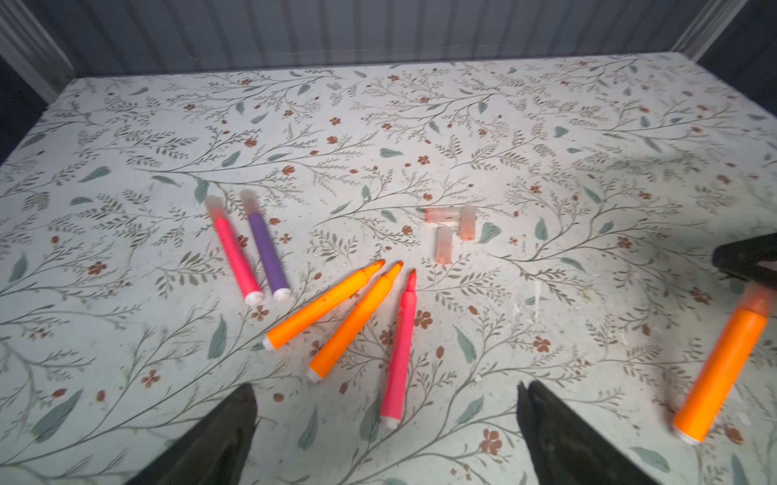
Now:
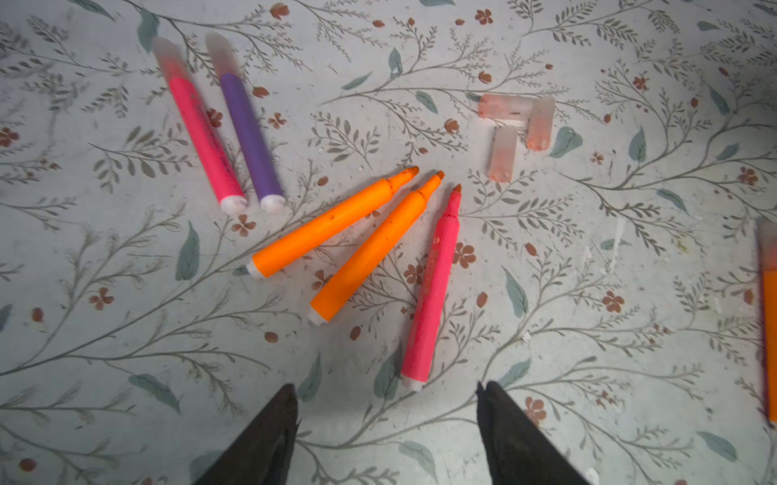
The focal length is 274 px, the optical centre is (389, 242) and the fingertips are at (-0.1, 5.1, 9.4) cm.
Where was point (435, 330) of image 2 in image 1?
[405, 378]
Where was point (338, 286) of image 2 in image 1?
[329, 351]
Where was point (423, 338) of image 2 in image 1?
[396, 384]
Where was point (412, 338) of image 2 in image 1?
[387, 386]
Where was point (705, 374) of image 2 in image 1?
[626, 396]
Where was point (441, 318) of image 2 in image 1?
[410, 369]
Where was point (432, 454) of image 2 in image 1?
out of view
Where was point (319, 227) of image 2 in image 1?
[314, 308]
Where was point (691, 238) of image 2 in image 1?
[592, 290]
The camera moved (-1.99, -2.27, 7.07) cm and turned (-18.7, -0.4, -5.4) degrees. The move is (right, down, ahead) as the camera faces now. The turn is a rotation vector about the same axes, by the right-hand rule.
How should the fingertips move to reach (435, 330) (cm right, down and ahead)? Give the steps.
Same point in image 1: (405, 378)
Lens distortion: small, but non-square pixels can throw off triangulation
Estimated depth ~ 16.0 cm
Right of the camera ~ 2.7 cm
Down from the camera ~ 4.8 cm
From the fingertips = (right, down, depth) - fingertips = (2.7, 4.8, 16.0) - (-0.1, 5.1, 9.4) = (2.8, -0.3, 6.6) cm
Would closing now pinch that exact spot? no
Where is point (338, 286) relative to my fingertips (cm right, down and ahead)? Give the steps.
Same point in image 1: (329, 351)
Lens distortion: small, but non-square pixels can throw off triangulation
Estimated depth ~ 15.9 cm
Right of the camera ~ -3.0 cm
Down from the camera ~ 2.4 cm
From the fingertips = (right, down, depth) - fingertips = (-3.0, 2.4, 15.9) - (-0.1, 5.1, 9.4) = (-2.9, -2.7, 6.5) cm
Would closing now pinch that exact spot? no
